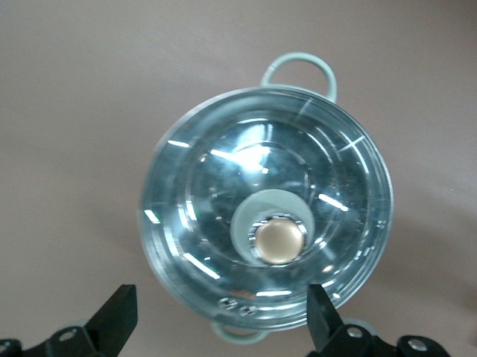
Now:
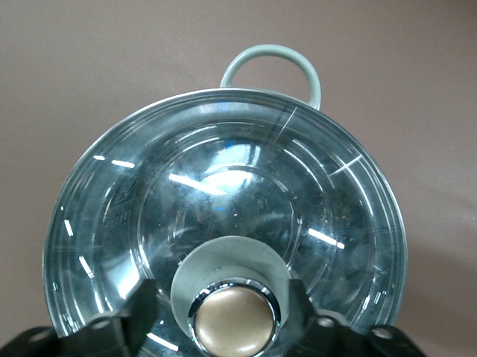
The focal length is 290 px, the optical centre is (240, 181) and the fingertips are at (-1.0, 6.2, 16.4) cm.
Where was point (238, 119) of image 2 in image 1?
[271, 108]
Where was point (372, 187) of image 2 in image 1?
[370, 160]
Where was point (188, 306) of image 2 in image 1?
[247, 234]
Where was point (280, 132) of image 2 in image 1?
[303, 117]
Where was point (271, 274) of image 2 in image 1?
[300, 215]
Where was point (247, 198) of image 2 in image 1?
[273, 167]
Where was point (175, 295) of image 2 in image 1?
[236, 228]
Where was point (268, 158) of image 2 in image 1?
[291, 136]
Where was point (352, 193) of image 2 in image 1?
[355, 166]
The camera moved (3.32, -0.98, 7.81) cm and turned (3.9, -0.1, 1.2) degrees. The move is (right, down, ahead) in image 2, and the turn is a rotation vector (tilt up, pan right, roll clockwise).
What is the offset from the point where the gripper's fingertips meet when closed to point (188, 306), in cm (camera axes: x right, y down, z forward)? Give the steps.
Match in image 1: (247, 234)
Lens distortion: small
Without the rotation = (247, 234) rotated by (-3.9, 0.1, -1.2) degrees = (249, 255)
Shift in x = 249 - 188 = 61 px
Pixels from centre = 249 - 240 = 9 px
Depth = (focal length * move right - pixels from centre * move ahead) / shift = (290 * 3.32 - 9 * 7.81) / 61 = (962.8 - 70.29) / 61 = 892.51 / 61 = 14.6 cm
Right of the camera = (x - centre x) * depth / focal length = (188 - 240) * 14.6 / 290 = -2.6 cm
Down from the camera = (y - centre y) * depth / focal length = (306 - 181) * 14.6 / 290 = 6.3 cm
Offset = (right, down, depth) - fingertips = (-2.6, 6.3, 14.6) - (-1.0, 6.2, 16.4) = (-1.6, 0.1, -1.8) cm
Would the fingertips close on that exact spot? yes
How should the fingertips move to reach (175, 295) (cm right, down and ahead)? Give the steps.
Match in image 1: (236, 228)
Lens distortion: small
Without the rotation = (236, 228) rotated by (-3.9, 0.1, -1.2) degrees = (238, 249)
Shift in x = 238 - 175 = 63 px
Pixels from centre = 238 - 240 = -2 px
Depth = (focal length * move right - pixels from centre * move ahead) / shift = (290 * 3.32 - (-2) * 7.81) / 63 = (962.8 - (-15.62)) / 63 = 978.42 / 63 = 15.5 cm
Right of the camera = (x - centre x) * depth / focal length = (175 - 240) * 15.5 / 290 = -3.5 cm
Down from the camera = (y - centre y) * depth / focal length = (295 - 181) * 15.5 / 290 = 6.1 cm
Offset = (right, down, depth) - fingertips = (-3.5, 6.1, 15.5) - (-1.0, 6.2, 16.4) = (-2.5, -0.1, -0.9) cm
Would the fingertips close on that exact spot? maybe
